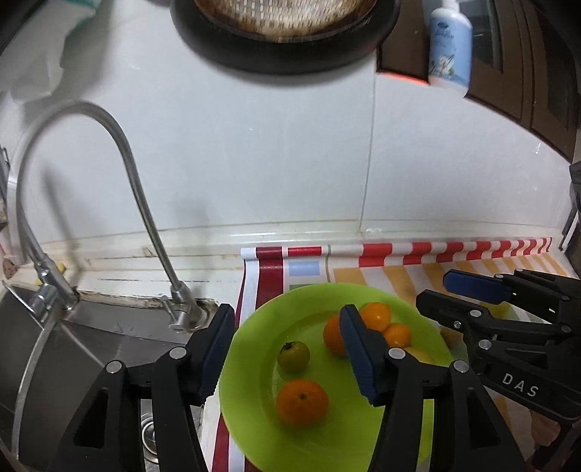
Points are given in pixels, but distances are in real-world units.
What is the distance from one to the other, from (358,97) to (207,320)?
1.000 ft

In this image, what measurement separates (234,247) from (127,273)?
19.5cm

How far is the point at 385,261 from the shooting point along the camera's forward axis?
0.304m

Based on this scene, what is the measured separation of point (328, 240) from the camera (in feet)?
0.942

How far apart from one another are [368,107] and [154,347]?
366mm

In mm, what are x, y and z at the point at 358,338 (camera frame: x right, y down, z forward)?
(29, 42, 87)

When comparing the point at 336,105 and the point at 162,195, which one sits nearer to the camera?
the point at 336,105

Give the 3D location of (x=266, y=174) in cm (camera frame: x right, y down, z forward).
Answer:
(-2.7, -6.9, 25.2)

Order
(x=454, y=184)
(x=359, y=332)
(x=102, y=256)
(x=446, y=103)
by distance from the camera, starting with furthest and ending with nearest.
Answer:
1. (x=102, y=256)
2. (x=454, y=184)
3. (x=446, y=103)
4. (x=359, y=332)

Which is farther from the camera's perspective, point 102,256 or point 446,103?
point 102,256

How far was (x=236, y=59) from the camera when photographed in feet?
0.534

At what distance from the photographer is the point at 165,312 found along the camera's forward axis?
0.856 ft

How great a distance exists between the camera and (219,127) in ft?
0.714

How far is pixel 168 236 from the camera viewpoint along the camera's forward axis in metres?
0.291

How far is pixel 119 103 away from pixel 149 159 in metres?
0.086

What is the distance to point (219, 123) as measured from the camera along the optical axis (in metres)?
0.215

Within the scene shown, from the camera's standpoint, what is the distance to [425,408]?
0.435 feet

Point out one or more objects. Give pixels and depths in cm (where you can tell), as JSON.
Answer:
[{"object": "dark pan", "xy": [285, 28]}, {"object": "curved faucet", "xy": [141, 203], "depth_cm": 16.0}, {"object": "steel sink", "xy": [64, 363]}]
